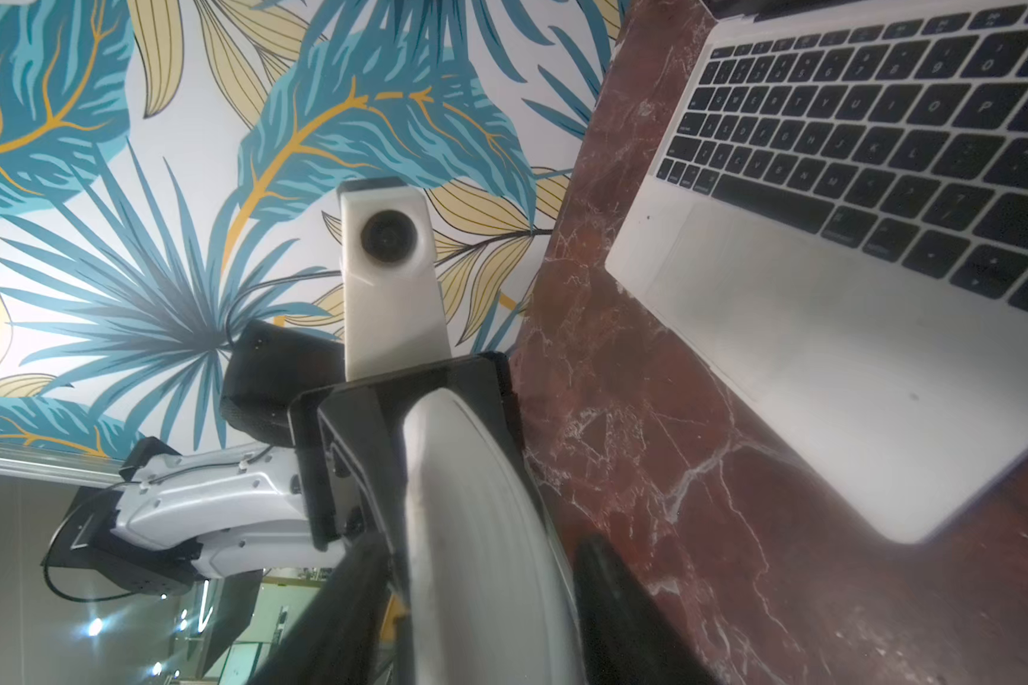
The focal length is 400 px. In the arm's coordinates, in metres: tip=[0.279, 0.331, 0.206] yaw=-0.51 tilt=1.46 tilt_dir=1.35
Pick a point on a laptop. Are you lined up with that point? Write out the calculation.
Laptop: pixel (837, 241)
Spot straight below the gripper: (966, 629)
Error right in the image ≈ 0.056 m, after correcting for the viewing angle (in raw pixels, the point is left of the landing spot)
Error up in the image ≈ 0.149 m
Image right, in the arm's axes = (cos(yaw), sin(yaw)) = (cos(-0.51), sin(-0.51)) = (0.873, -0.488)
Image up, in the arm's axes = (-sin(yaw), cos(yaw)) = (0.488, 0.873)
Move = error right × image right + error up × image up = 0.056 × (0.873, -0.488) + 0.149 × (0.488, 0.873) = (0.122, 0.103) m
New position = tip + move = (0.279, 0.331) + (0.122, 0.103) = (0.401, 0.434) m
Distance to move = √(0.122² + 0.103²) = 0.160 m
Lined up (within 0.02 m)? 0.160 ≥ 0.02, so no
